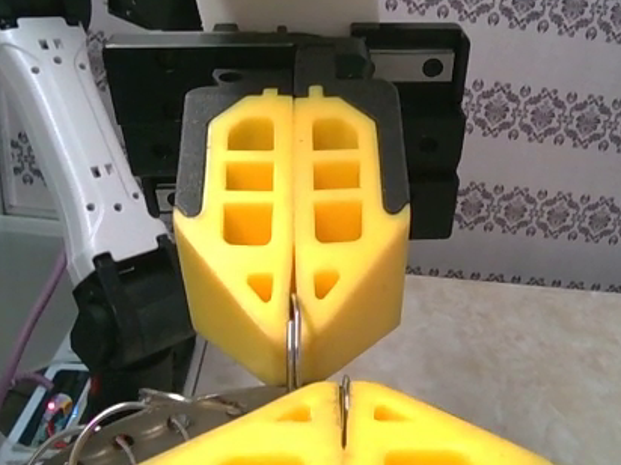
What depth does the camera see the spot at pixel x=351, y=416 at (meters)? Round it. 0.08 meters
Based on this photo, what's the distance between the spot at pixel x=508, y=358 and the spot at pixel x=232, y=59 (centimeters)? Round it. 54 centimeters
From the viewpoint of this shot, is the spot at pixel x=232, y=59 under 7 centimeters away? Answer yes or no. no
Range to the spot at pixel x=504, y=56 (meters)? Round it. 0.67 meters
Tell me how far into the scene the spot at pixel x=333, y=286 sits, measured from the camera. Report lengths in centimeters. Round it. 12 centimeters
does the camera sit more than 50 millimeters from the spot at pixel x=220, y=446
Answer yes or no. yes
